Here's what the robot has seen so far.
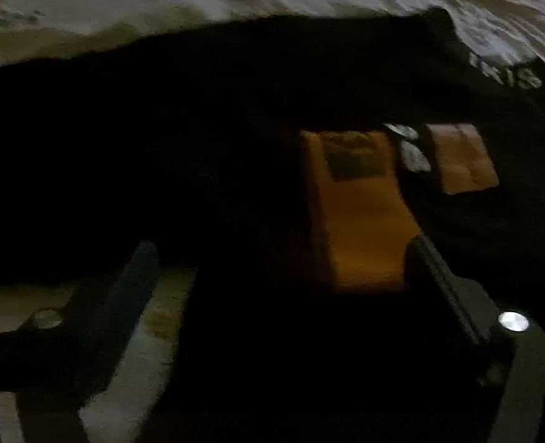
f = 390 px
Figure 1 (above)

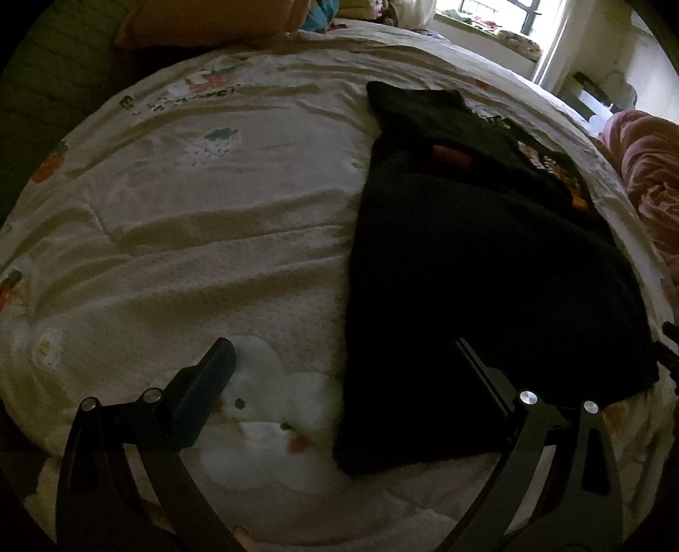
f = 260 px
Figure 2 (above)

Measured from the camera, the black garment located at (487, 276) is six inches away.
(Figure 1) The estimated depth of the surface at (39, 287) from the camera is six inches.
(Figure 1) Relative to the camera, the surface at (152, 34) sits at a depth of eight inches.
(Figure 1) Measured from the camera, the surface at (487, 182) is eight inches away.
